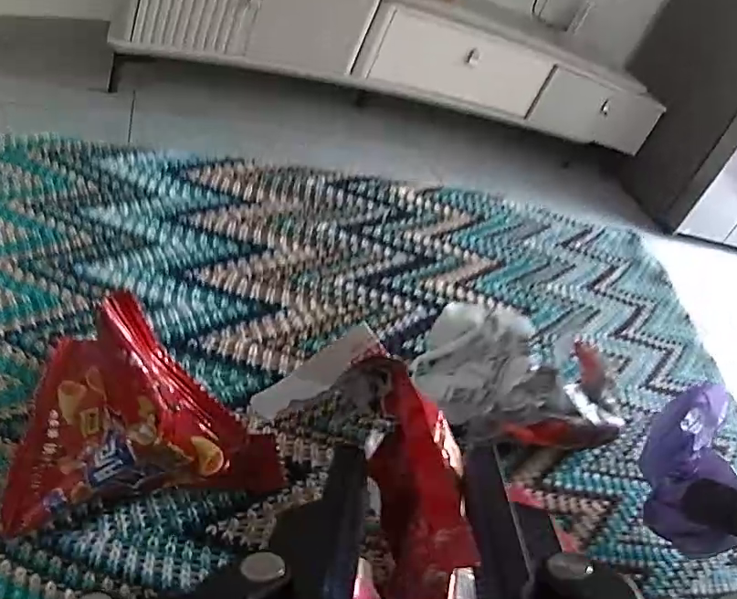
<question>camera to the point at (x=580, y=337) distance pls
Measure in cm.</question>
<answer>~32.7 cm</answer>
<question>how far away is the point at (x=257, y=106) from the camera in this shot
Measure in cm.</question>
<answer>~138.7 cm</answer>
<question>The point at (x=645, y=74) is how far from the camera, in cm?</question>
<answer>~189.1 cm</answer>
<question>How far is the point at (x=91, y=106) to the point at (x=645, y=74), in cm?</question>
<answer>~193.3 cm</answer>
